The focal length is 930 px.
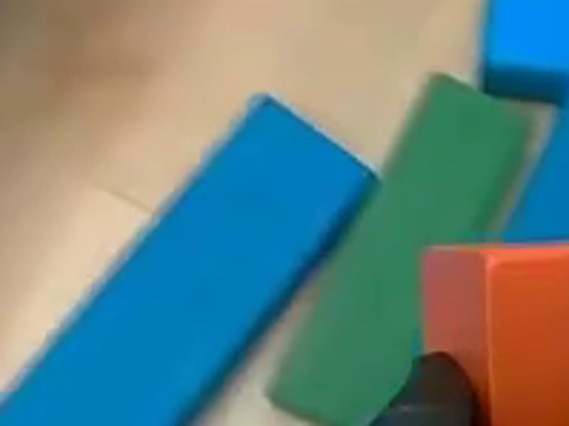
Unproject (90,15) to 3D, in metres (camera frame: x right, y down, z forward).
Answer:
(-0.042, -0.044, 0.218)

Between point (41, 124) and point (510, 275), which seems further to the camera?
point (41, 124)

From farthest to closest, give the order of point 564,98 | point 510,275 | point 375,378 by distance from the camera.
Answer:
point 564,98, point 375,378, point 510,275

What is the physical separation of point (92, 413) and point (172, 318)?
0.022 m

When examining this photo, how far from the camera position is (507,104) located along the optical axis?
0.192 m

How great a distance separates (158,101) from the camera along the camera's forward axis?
21.0 cm

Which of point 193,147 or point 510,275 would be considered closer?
point 510,275

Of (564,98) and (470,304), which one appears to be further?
(564,98)

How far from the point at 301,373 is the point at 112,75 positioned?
0.081 m

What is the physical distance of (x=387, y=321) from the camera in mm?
179

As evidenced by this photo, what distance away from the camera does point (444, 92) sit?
193 millimetres

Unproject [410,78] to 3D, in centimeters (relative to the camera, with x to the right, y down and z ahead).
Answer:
(2.9, -3.0, 20.9)

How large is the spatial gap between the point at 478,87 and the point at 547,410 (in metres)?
0.128

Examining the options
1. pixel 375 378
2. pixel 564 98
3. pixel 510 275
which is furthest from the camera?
pixel 564 98

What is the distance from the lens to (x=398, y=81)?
209 mm

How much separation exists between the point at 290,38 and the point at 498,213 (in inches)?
2.51

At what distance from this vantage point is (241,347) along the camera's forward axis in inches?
7.17

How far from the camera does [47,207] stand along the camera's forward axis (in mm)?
204

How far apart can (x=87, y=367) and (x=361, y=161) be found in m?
0.067

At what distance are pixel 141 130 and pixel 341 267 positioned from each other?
0.057 m

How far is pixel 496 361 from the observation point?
88 millimetres

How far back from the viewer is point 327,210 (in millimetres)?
187

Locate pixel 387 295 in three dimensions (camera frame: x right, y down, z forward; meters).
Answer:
(0.021, 0.016, 0.180)
